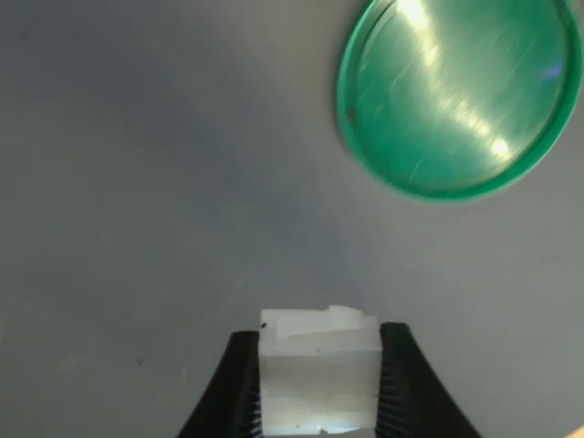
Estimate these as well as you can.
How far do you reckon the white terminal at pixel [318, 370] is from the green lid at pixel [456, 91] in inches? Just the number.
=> 5.2
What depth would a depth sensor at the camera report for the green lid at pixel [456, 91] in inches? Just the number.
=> 8.1
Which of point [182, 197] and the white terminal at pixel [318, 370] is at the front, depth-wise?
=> white terminal at pixel [318, 370]
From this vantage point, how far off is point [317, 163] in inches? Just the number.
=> 8.5
